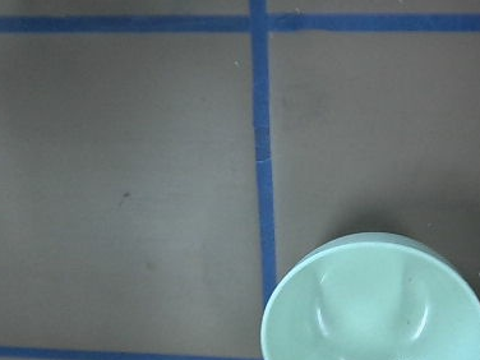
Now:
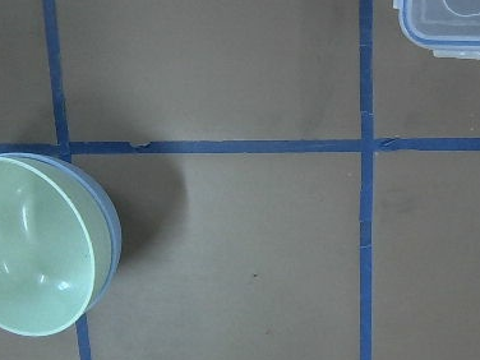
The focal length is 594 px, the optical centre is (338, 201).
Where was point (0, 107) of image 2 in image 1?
out of view
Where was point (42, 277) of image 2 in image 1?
out of view
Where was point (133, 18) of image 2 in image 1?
out of view
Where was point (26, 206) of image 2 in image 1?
out of view
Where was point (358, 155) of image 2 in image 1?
[246, 36]
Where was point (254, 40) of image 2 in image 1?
out of view
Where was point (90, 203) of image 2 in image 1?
out of view
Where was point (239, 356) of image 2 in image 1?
[117, 294]
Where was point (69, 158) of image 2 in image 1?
out of view
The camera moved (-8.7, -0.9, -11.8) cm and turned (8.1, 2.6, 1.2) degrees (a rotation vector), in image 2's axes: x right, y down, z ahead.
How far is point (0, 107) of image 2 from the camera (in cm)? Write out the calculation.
In image 1: out of view, so can't triangulate
Estimated depth ≈ 47.7 cm
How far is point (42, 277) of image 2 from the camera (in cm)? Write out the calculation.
In image 1: out of view, so can't triangulate
Estimated depth ≈ 49.4 cm
